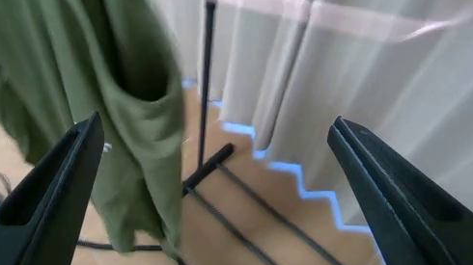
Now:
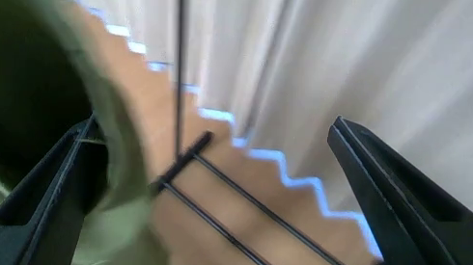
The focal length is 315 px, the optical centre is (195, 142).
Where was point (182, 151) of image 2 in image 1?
[206, 160]
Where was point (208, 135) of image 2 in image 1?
[231, 147]
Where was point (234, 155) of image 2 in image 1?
[254, 166]
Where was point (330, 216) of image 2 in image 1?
[343, 229]
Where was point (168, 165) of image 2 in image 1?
[193, 172]
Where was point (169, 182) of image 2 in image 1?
[192, 188]
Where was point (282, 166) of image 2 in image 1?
[299, 177]
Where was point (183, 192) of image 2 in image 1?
[205, 197]
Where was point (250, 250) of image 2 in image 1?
[264, 254]
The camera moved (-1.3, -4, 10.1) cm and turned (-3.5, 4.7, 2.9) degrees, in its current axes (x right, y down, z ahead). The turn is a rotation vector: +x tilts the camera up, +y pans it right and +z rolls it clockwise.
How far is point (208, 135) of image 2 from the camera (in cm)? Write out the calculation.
Match in image 1: (231, 147)
Lens distortion: small
Without the rotation = (231, 147) rotated by (3.5, -4.7, -2.9) degrees = (205, 127)
Shift in y = 127 - 135 = -8 px, too small to triangulate
Depth ~ 123.3 cm
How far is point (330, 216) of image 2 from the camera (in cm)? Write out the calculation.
Match in image 1: (343, 229)
Lens distortion: small
Without the rotation = (343, 229) rotated by (3.5, -4.7, -2.9) degrees = (314, 199)
Shift in y = 199 - 216 = -17 px
Pixels from centre = 199 - 142 = 57 px
Depth = (focal length * move down - pixels from centre * move ahead) / shift = (315 * (-4) - 57 * 10.1) / (-17) = (-1260 - 575.7) / (-17) = -1835.7 / (-17) = 108.0 cm
